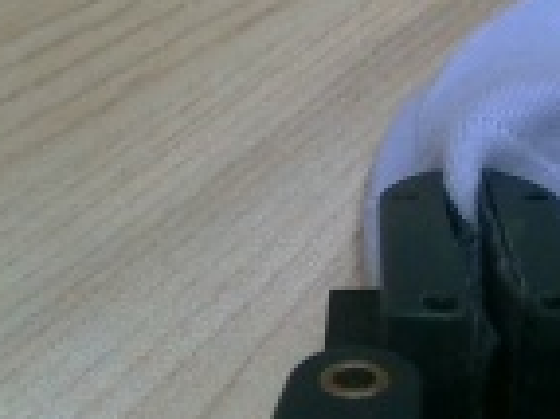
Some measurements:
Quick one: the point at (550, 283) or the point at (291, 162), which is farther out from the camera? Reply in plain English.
Farther: the point at (291, 162)

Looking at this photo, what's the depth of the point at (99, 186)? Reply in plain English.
The point at (99, 186) sits about 14.3 centimetres away.

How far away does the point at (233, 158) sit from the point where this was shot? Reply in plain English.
I'd estimate 14.6 centimetres.

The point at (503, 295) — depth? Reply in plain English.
8.3 centimetres from the camera.

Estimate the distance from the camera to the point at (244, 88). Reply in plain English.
Approximately 15.1 centimetres.

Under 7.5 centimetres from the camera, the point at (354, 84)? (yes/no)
no

